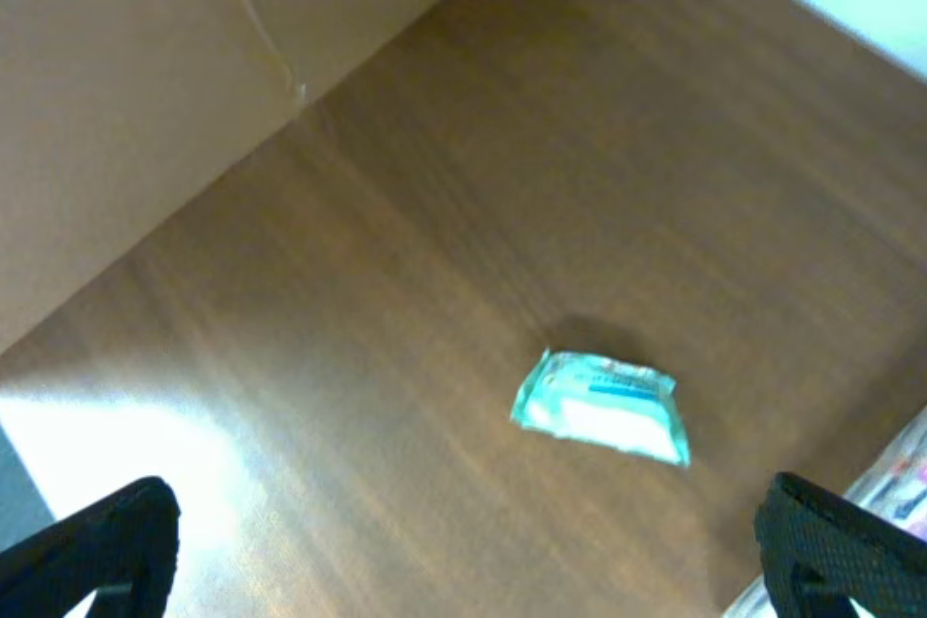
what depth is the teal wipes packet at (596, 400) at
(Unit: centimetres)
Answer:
It's about 39 cm away.
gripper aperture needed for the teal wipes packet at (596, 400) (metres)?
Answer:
The teal wipes packet at (596, 400): about 0.06 m.
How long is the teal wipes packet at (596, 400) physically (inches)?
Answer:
Somewhere around 4 in.
